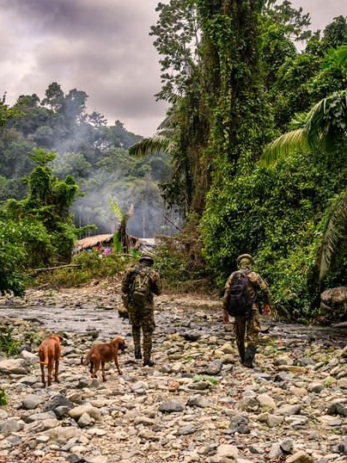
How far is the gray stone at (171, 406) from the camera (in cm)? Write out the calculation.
Opposite edges: (158, 408), (185, 406)
Real span ≈ 31.9 cm
Span in pixels = sqrt((185 - 158)^2 + (408 - 406)^2) = 27 px
Focal length ≈ 440 px
Depth = focal length * real span / span in pixels = 440 * 31.9 / 27 = 519.9 cm
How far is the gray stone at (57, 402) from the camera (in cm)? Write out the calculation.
Opposite edges: (44, 408), (74, 406)
Real span ≈ 33.8 cm
Span in pixels = sqrt((74 - 44)^2 + (408 - 406)^2) = 30 px
Depth = focal length * real span / span in pixels = 440 * 33.8 / 30 = 495.7 cm
